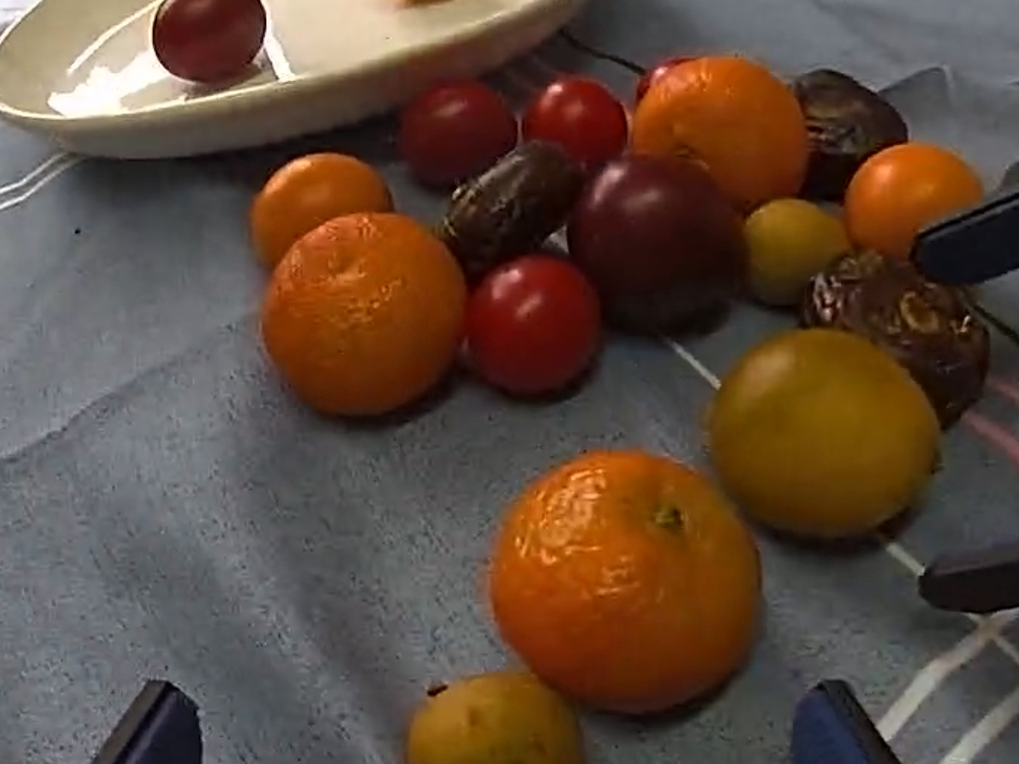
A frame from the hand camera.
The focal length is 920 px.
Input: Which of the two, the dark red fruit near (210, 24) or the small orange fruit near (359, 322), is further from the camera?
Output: the dark red fruit
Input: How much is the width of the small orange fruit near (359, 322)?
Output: 0.042 m
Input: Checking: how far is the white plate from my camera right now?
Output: 0.324 m
